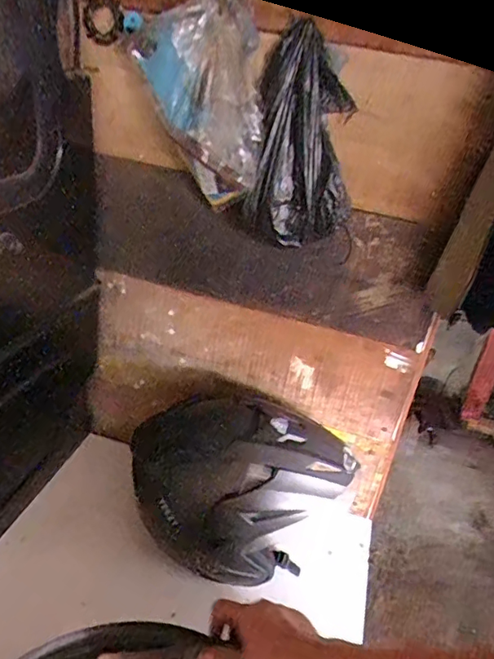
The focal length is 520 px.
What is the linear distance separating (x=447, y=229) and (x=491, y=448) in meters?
1.72

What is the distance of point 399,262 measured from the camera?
71.6 cm

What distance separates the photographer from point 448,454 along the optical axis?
2.13m

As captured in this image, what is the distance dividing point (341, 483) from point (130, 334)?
43.0cm

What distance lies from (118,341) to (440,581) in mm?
1339

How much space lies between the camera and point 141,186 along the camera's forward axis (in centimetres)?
75.4

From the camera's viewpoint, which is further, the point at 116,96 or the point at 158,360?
the point at 158,360

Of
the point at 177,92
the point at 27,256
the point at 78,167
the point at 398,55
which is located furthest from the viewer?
the point at 27,256

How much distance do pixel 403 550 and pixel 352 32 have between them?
5.253 ft

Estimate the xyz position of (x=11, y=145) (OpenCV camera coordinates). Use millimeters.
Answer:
(-346, -269, 755)

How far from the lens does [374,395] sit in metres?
0.81

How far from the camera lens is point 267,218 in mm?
697

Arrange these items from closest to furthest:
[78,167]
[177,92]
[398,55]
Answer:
[398,55] < [177,92] < [78,167]

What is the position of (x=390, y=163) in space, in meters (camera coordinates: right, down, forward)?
(0.179, -0.207, 0.643)

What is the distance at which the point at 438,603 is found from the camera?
1557mm

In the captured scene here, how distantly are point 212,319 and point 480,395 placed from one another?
5.396ft

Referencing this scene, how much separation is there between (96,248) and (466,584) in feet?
5.03

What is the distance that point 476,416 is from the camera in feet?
6.99

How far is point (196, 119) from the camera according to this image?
65.6 cm

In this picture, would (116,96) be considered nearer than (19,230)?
Yes

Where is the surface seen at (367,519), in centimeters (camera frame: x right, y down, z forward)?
(21.4, 33.7, 91.6)

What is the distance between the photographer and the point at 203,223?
2.444 feet

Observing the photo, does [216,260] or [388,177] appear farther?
[216,260]
